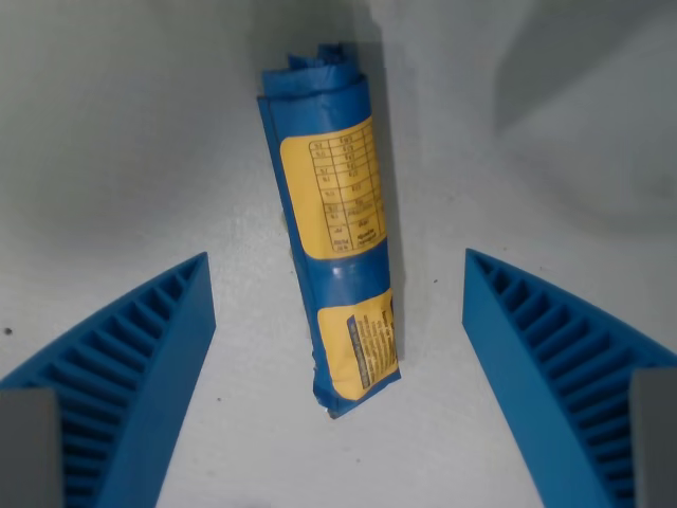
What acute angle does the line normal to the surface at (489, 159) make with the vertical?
0°.

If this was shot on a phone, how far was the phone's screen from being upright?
63°.

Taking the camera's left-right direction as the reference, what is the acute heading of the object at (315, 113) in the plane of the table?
82°.

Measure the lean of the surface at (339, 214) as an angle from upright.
85°.

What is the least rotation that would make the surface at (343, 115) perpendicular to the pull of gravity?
20°.

